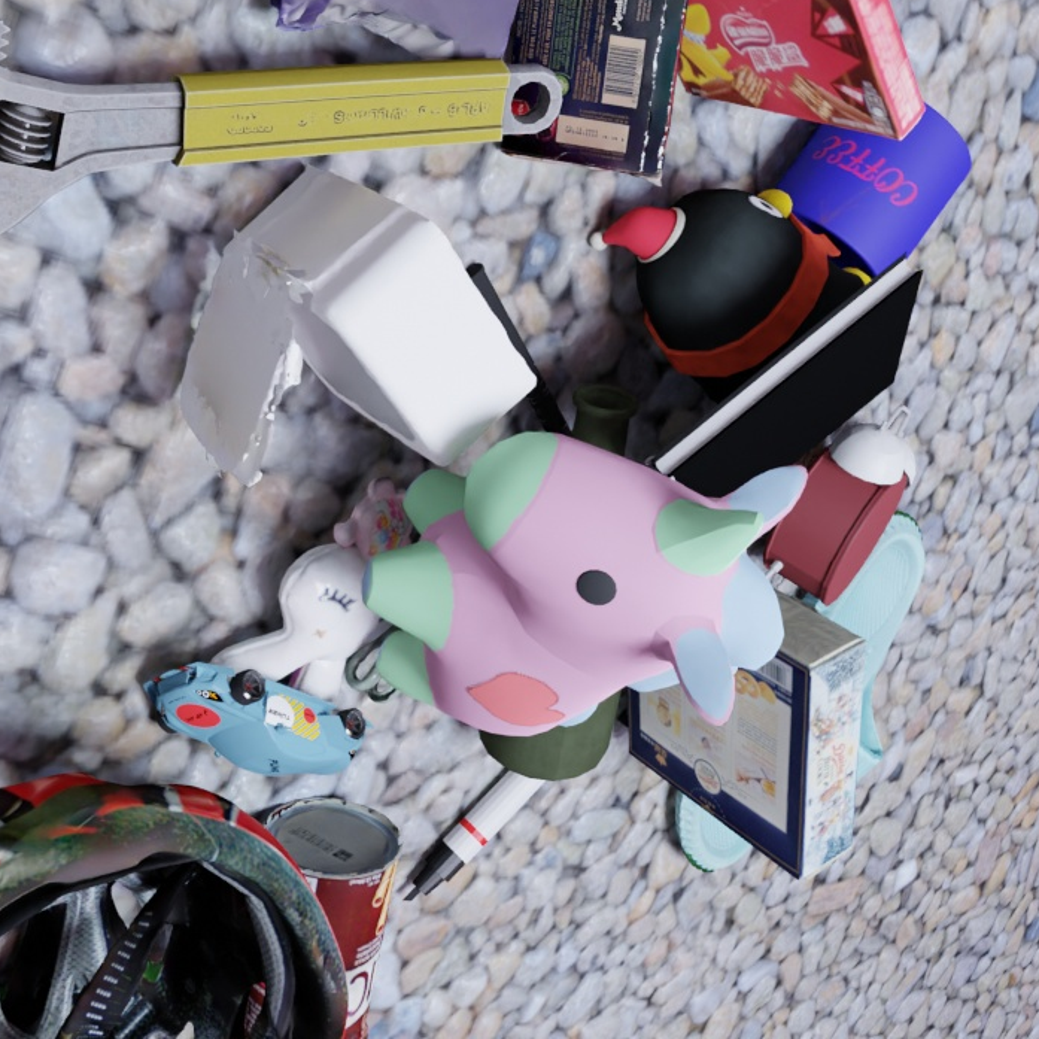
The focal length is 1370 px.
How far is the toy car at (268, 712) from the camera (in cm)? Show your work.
Edges: (147, 682), (352, 760)
True size ≈ 9.9 cm
Size in the image = √((352 − 147)² + (760 − 682)²) = 219 px
Depth = focal length × true size ÷ size in the image = 1370 × 9.9 ÷ 219 = 61.9 cm
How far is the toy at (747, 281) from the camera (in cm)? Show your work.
Edges: (666, 359), (825, 233)
True size ≈ 10.1 cm
Size in the image = √((825 − 666)² + (359 − 233)²) = 203 px
Depth = focal length × true size ÷ size in the image = 1370 × 10.1 ÷ 203 = 68.2 cm
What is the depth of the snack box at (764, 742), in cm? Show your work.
Edges: (790, 598), (791, 875)
True size ≈ 15.1 cm
Size in the image = √((791 − 790)² + (875 − 598)²) = 277 px
Depth = focal length × true size ÷ size in the image = 1370 × 15.1 ÷ 277 = 74.7 cm
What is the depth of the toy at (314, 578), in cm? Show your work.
Edges: (393, 482), (237, 670)
True size ≈ 11.3 cm
Size in the image = √((393 − 237)² + (670 − 482)²) = 244 px
Depth = focal length × true size ÷ size in the image = 1370 × 11.3 ÷ 244 = 63.4 cm
